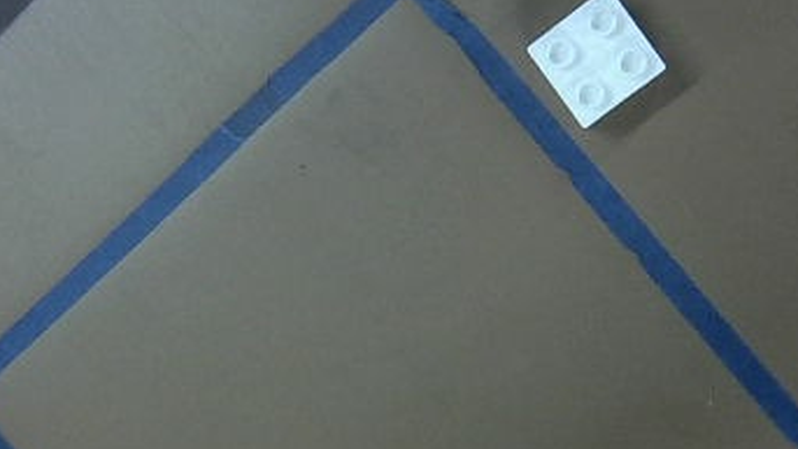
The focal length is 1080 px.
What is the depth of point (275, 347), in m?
0.394
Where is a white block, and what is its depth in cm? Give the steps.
Position in the image: (596, 56)
Endpoints: (555, 88), (637, 27)
Apparent span = sqrt((637 - 555)^2 + (88 - 27)^2) = 102 px
Actual span ≈ 3.1 cm
Depth = focal length * actual span / apparent span = 1080 * 3.1 / 102 = 32.8 cm
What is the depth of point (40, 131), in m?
0.394
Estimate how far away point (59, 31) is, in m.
0.386
